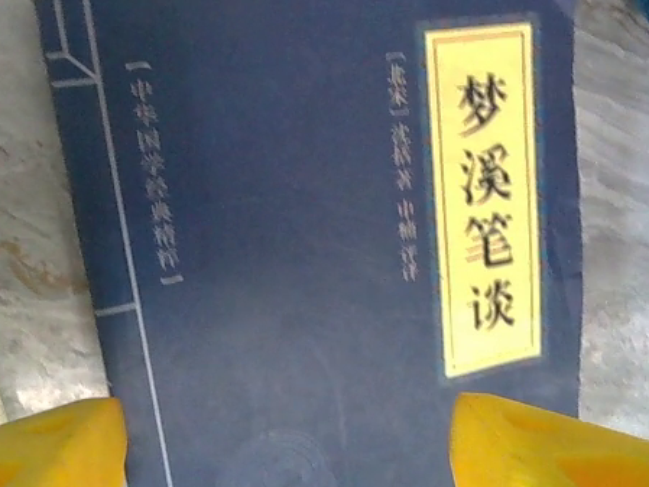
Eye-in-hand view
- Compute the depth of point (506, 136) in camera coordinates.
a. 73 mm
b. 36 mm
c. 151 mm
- c.
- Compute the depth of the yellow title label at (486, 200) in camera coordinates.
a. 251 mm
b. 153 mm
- b.
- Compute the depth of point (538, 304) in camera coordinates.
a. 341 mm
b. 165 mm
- b.
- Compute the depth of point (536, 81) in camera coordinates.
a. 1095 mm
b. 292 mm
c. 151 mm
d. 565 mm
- c.
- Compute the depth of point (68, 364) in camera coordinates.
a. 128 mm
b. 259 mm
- a.
